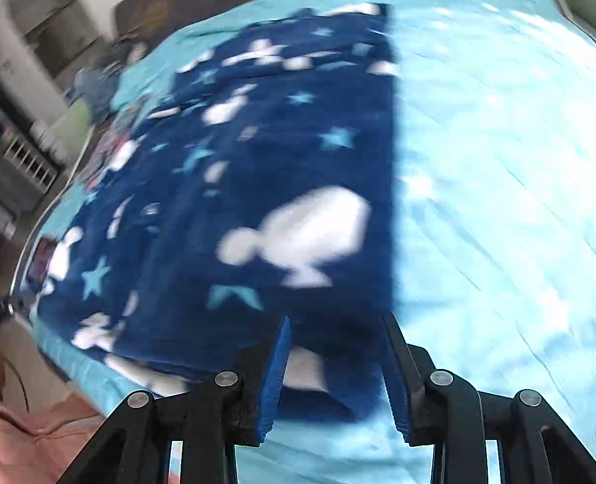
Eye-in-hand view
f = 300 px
Quick one: depth of the spot at 363,375?
13.1 centimeters.

The spot at 90,119 and the quilt at pixel 552,204: which one is nearer to the camera?
The quilt at pixel 552,204.

what depth is the spot at 263,452 at
14.0 centimeters.

what depth is the spot at 554,389 at
10.2 centimeters.

Which sits closer to the camera, the spot at 376,201 or the spot at 326,317, in this frame?
The spot at 326,317.

Checking: how far is the spot at 554,389 from the quilt at pixel 552,204?
13.3 centimeters.

Is the spot at 427,54 nearer than 60 centimeters to the camera or not?
Yep.

Let me check the distance from the spot at 263,452 to the spot at 90,119.
154.6 centimeters.

